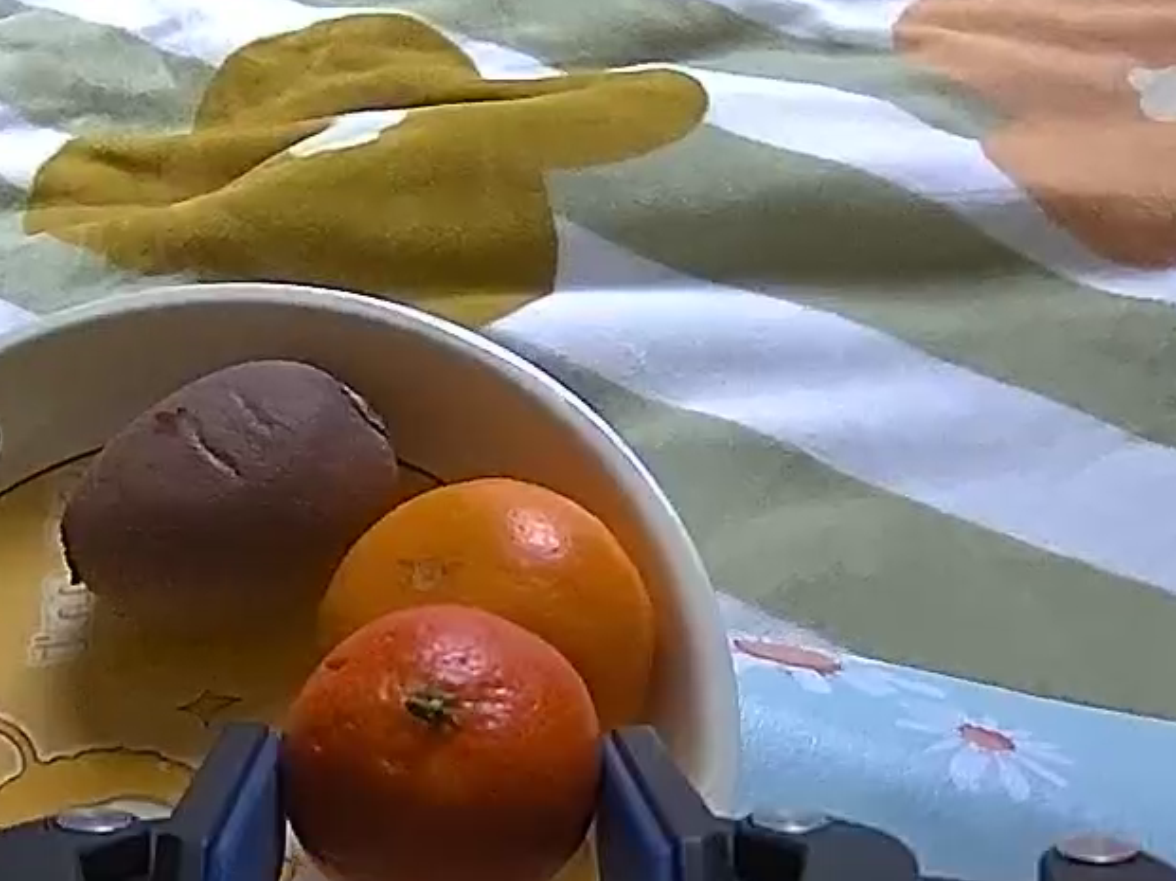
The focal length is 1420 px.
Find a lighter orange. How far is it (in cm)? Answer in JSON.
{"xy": [498, 563], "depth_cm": 22.7}
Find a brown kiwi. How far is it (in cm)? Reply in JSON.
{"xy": [230, 493], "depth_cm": 25.6}
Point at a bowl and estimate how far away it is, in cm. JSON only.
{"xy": [667, 563], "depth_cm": 24.2}
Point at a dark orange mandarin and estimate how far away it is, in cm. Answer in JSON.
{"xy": [449, 755], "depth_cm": 13.1}
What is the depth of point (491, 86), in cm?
65.3
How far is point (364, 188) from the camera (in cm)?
59.2
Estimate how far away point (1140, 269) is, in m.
0.550
